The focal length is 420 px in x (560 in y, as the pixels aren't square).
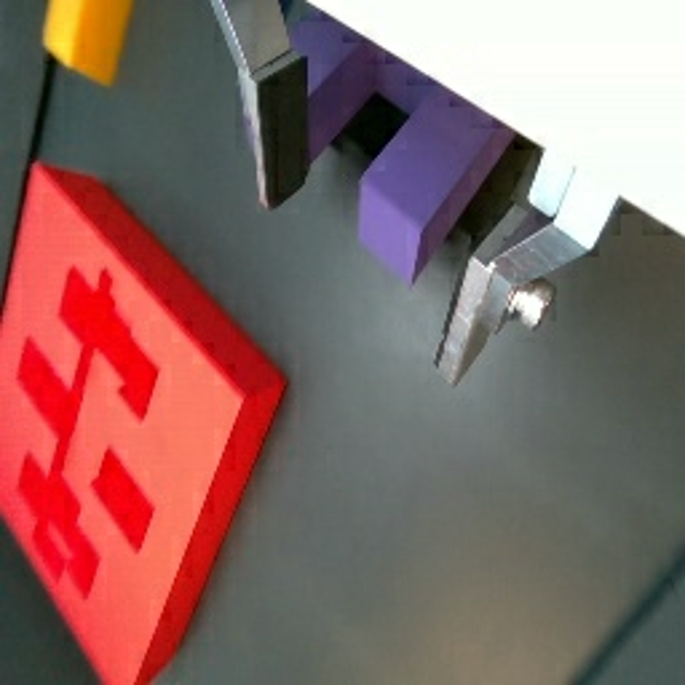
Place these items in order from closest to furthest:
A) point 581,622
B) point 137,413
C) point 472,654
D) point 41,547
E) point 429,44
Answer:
point 429,44
point 581,622
point 472,654
point 137,413
point 41,547

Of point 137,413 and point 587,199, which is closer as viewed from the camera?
point 587,199

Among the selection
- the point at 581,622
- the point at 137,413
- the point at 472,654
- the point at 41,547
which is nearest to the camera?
the point at 581,622

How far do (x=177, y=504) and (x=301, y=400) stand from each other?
0.097 m

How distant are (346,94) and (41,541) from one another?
1.224ft

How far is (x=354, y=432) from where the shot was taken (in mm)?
278

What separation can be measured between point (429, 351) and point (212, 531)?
0.183 metres

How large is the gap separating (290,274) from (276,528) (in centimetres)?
14.0

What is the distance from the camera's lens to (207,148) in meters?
0.314

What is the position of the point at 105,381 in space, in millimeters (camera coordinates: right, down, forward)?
(-174, 20, 316)

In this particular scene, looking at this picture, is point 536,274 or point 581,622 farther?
point 581,622

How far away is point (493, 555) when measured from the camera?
24.4cm

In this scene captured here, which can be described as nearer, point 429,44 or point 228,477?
point 429,44

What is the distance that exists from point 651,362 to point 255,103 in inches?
8.20

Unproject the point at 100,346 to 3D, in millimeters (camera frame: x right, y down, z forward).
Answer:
(-181, 1, 322)

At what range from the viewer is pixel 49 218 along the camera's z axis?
1.032 feet

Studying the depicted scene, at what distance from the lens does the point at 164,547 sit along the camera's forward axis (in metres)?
0.287

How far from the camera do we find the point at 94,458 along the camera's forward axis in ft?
1.076

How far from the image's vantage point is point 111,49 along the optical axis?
33.9cm

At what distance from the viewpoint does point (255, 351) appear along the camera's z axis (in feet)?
0.981

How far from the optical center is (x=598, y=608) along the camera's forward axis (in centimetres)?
22.3

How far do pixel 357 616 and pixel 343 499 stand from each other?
0.204 feet

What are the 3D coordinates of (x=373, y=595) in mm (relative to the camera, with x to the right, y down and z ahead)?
(26, 126, 280)
